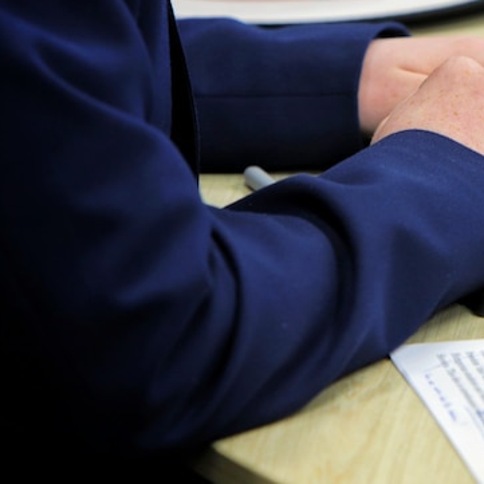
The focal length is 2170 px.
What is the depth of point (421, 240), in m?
0.895
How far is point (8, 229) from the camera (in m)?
0.825
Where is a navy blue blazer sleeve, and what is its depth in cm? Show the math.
Position in the image: (276, 91)
Edge pixels: (193, 97), (402, 32)
Apparent size = √((402 - 193)² + (97 - 32)²) = 219 px
True size ≈ 10.6 cm
Distance = focal length · true size / apparent size = 2170 · 10.6 / 219 = 105.0 cm
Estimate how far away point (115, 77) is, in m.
0.835
